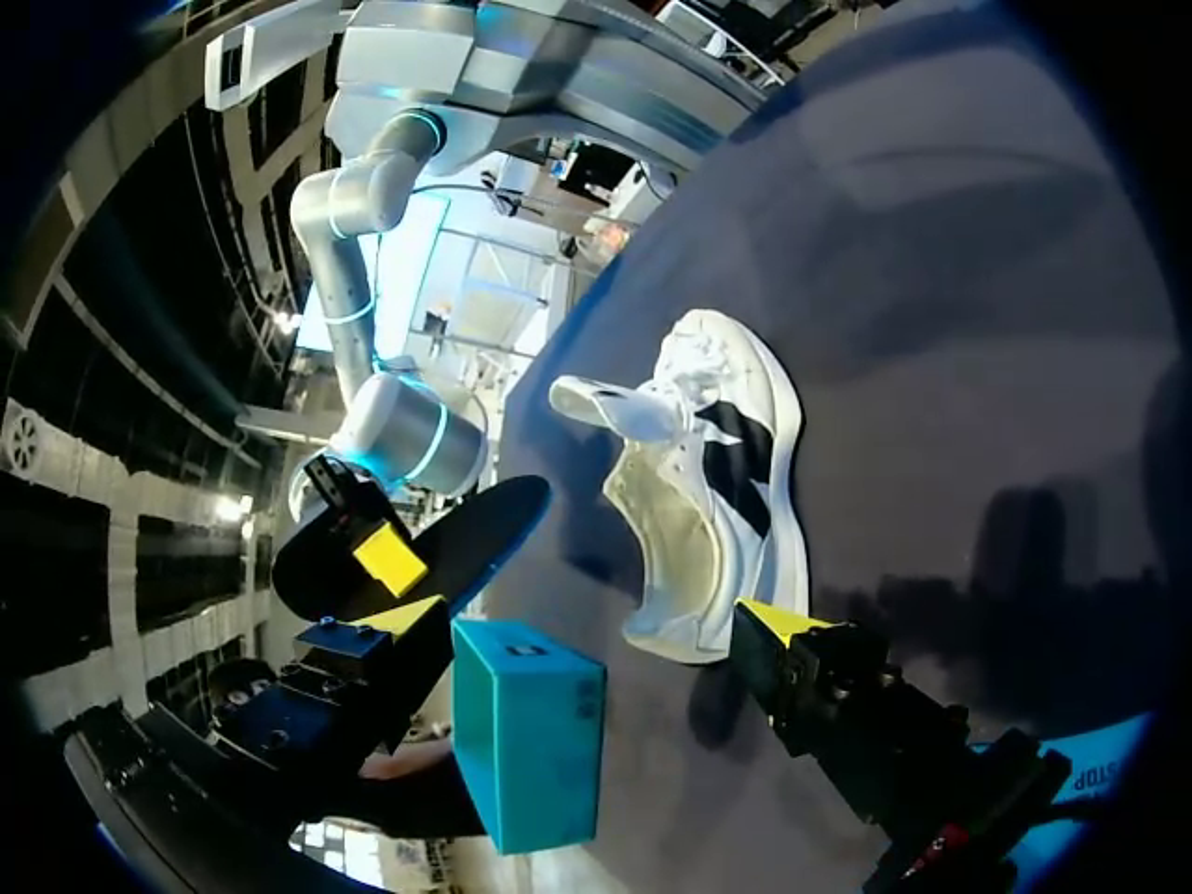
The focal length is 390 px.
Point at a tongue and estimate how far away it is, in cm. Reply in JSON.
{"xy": [639, 418], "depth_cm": 23.4}
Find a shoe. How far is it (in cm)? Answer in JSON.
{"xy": [697, 483], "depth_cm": 22.9}
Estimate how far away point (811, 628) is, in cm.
7.8
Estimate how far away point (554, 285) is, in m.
3.19
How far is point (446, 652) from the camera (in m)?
0.09
